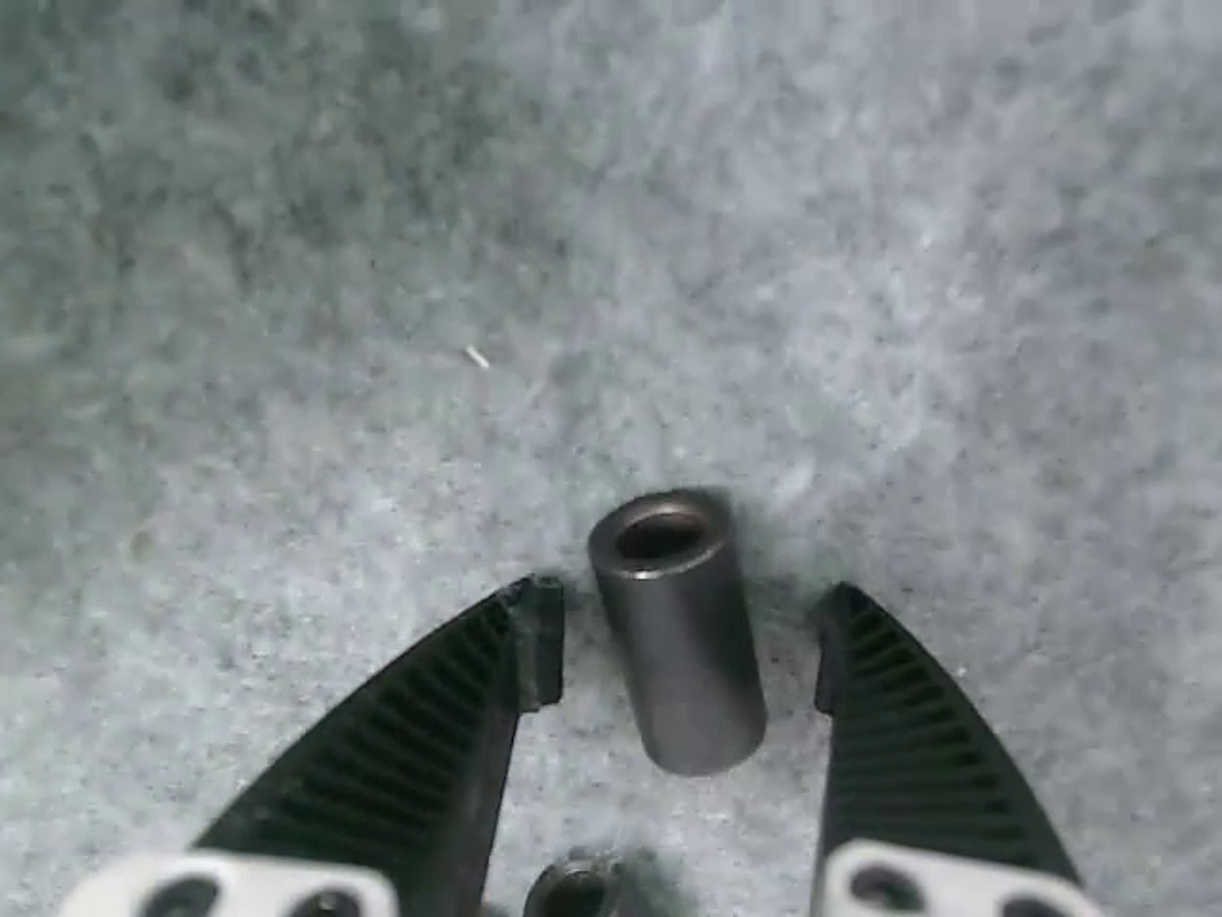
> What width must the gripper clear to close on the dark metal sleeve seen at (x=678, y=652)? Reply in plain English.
Probably around 1.8 centimeters.
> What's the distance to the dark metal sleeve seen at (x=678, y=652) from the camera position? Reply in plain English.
Close to 10.6 centimeters.
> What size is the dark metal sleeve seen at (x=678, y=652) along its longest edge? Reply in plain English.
I make the dark metal sleeve seen at (x=678, y=652) about 3.8 centimeters.
